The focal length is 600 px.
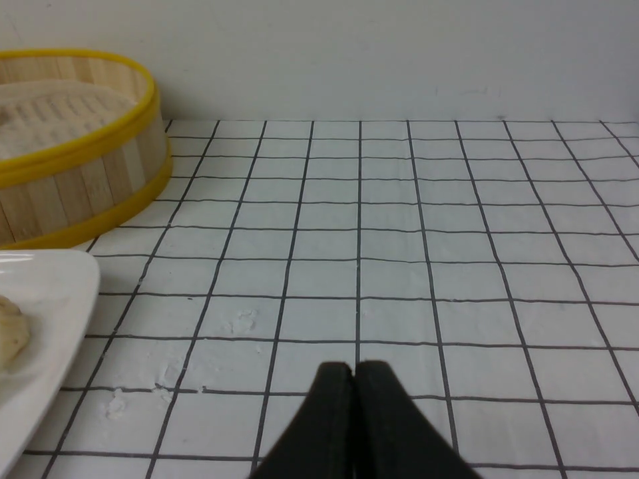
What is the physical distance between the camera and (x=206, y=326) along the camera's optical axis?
0.359 metres

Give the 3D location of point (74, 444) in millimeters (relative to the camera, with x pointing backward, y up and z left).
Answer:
(-292, -99, 118)

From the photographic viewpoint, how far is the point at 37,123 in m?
0.539

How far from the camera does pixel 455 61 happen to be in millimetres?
578

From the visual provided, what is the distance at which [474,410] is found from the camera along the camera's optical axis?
30.3cm

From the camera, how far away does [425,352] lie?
1.106ft

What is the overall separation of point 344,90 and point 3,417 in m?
0.422

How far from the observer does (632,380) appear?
0.317 meters

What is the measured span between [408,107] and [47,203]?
353 millimetres

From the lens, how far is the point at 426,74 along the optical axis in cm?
58.7

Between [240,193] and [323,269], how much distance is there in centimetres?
12.7

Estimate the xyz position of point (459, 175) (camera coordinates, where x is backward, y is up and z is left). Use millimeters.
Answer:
(-512, 54, -119)

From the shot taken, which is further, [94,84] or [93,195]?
[94,84]

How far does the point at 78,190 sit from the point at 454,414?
0.288 metres

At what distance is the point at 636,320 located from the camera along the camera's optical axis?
0.354 metres

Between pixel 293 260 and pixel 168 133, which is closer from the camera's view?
pixel 293 260

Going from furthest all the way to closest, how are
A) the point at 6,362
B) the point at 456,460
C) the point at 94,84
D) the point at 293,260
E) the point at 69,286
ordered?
the point at 94,84, the point at 293,260, the point at 69,286, the point at 6,362, the point at 456,460

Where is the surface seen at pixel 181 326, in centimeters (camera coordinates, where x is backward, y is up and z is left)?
(-36.0, -5.2, 8.2)

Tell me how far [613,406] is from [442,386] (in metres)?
0.086

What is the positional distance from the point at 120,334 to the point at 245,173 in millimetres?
209

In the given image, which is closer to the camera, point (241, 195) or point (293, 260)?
point (293, 260)

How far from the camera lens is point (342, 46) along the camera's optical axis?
22.60 inches

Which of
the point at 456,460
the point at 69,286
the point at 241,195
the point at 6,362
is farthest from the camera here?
the point at 241,195
